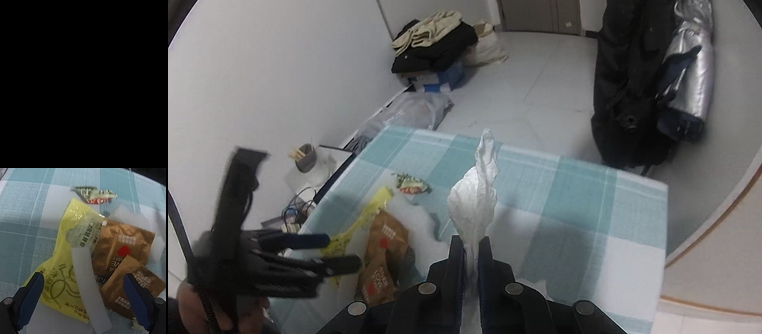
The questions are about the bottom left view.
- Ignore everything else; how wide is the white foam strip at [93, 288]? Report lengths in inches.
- 0.8 in
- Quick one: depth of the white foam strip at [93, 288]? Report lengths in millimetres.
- 126 mm
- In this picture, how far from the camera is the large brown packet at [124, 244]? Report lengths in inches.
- 5.0 in
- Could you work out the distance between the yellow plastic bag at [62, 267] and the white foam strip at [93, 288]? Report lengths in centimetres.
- 3.9 cm
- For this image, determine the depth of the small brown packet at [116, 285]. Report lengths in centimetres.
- 12.4 cm
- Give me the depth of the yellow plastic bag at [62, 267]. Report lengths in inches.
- 5.1 in
